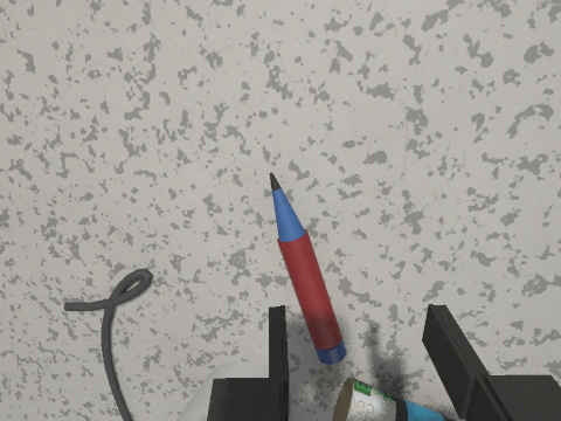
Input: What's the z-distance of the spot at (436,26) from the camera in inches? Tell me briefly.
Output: Estimated at 7 inches.
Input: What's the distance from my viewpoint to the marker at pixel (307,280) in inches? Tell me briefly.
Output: Roughly 8 inches.
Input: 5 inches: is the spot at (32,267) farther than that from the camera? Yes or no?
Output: yes
